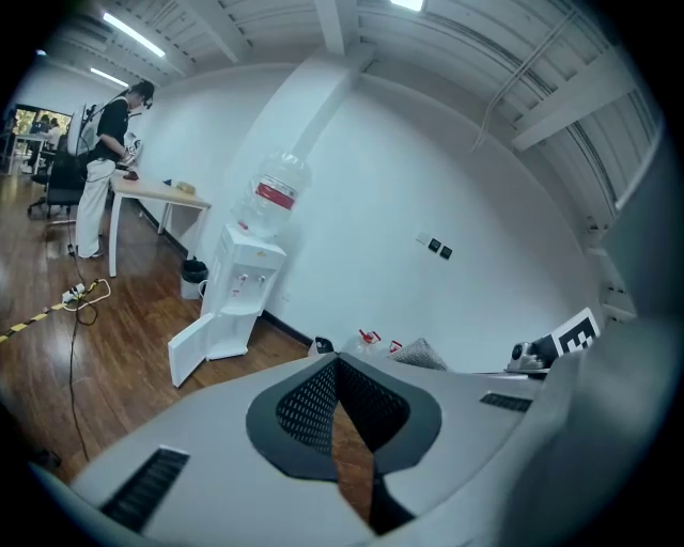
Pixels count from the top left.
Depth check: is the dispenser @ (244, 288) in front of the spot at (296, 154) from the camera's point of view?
yes
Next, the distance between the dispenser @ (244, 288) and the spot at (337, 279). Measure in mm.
around 736 mm
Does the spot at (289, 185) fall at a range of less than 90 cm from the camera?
yes
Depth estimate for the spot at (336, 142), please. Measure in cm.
around 118.0 cm
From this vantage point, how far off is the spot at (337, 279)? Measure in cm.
around 133.5 cm
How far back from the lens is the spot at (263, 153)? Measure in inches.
around 40.0 in
